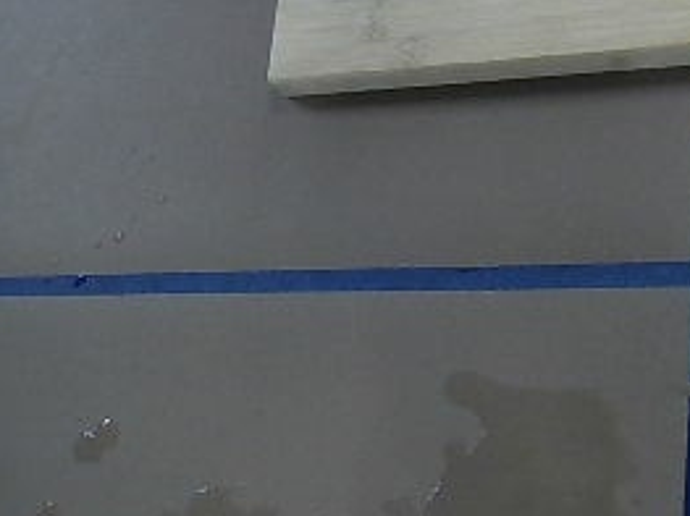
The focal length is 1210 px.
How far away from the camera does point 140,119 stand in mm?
583

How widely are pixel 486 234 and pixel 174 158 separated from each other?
6.35 inches

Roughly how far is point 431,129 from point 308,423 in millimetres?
134

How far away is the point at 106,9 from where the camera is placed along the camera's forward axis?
0.613 meters

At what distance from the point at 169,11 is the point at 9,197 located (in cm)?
12.1

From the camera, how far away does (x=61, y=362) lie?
56.2 centimetres

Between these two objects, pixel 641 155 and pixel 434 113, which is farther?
pixel 434 113

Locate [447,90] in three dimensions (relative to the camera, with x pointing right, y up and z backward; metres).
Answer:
(0.043, 0.071, -0.517)

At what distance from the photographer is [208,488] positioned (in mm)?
509

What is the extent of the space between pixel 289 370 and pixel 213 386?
0.037 metres

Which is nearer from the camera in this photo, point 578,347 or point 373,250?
point 578,347

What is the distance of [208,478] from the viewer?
511mm

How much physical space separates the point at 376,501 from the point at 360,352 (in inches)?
2.45

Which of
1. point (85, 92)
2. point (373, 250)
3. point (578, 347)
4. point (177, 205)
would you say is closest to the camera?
point (578, 347)

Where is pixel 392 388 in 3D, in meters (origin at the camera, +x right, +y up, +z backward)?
(0.019, -0.053, -0.487)

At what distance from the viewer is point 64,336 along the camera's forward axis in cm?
56.5

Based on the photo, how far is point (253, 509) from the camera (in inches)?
19.57

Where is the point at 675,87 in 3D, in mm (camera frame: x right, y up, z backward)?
(128, 66, -474)

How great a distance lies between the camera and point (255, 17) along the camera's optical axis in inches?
22.48

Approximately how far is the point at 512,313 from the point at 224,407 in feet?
0.434

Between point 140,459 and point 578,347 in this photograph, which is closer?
point 578,347

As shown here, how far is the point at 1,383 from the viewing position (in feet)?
1.880

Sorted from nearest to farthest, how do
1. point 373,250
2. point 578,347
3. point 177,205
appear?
point 578,347
point 373,250
point 177,205
